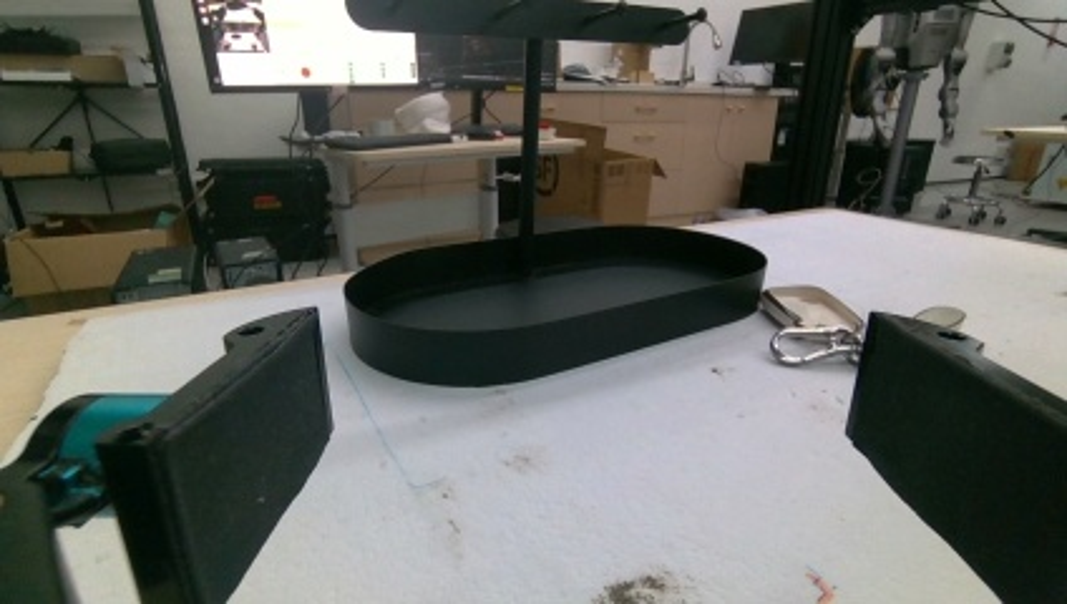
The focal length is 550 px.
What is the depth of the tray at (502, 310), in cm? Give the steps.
Physical size ≈ 25.3 cm
Edge pixels: (351, 330), (761, 278)
Size in the image = √((761 − 351)² + (330 − 278)²) = 413 px
Distance = focal length × physical size / size in the image = 550 × 25.3 / 413 = 33.7 cm
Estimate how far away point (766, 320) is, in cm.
35.9
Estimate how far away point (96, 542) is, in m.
0.17
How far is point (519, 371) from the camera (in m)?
0.28
